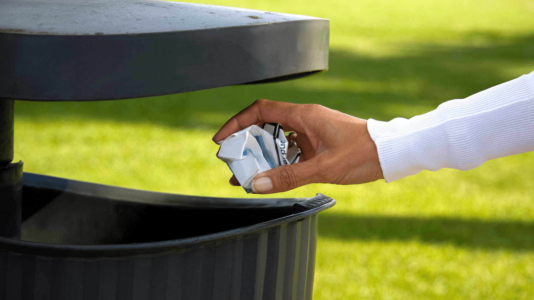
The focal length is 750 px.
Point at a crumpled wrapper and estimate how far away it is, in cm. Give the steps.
Pixel: (256, 151)
Endpoints: (220, 159), (297, 147)
Size in the image = √((297 - 220)² + (159 - 147)²) = 78 px
Physical size ≈ 7.4 cm
Distance = focal length × physical size / size in the image = 750 × 7.4 / 78 = 71.2 cm
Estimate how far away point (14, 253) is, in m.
0.66
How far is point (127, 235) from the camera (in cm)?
87.2
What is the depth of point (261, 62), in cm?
63.8
